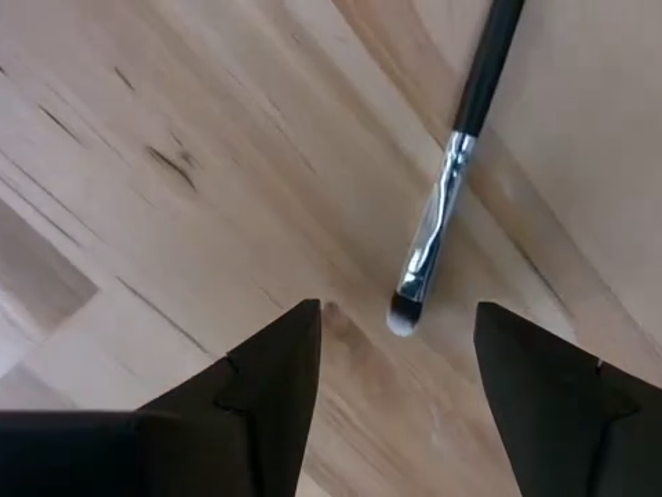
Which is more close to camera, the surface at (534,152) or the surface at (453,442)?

the surface at (534,152)

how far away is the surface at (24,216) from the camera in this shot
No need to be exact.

114mm

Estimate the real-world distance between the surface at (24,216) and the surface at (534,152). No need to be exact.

126mm

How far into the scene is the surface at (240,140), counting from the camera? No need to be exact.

107mm

